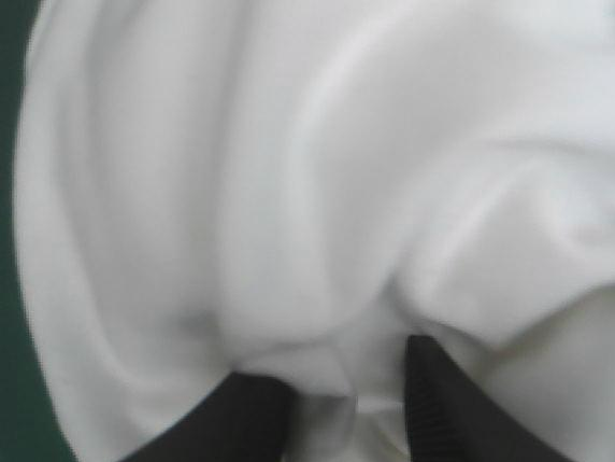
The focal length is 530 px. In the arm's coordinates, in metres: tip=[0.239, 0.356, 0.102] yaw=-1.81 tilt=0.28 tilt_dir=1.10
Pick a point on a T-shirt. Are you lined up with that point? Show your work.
T-shirt: pixel (344, 162)
Going straight down, the gripper lands at: (348, 373)
Error right in the image ≈ -0.002 m
Error up in the image ≈ 0.048 m
Image right, in the arm's axes = (cos(yaw), sin(yaw)) = (cos(-1.81), sin(-1.81)) = (-0.237, -0.972)
Image up, in the arm's axes = (-sin(yaw), cos(yaw)) = (0.972, -0.237)
Move = error right × image right + error up × image up = -0.002 × (-0.237, -0.972) + 0.048 × (0.972, -0.237) = (0.047, -0.009) m
Goal = tip + move = (0.239, 0.356) + (0.047, -0.009) = (0.286, 0.347) m
Length of the move = √(0.047² + (-0.009)²) = 0.048 m
Lined up (within 0.02 m)? 0.048 ≥ 0.02, so no
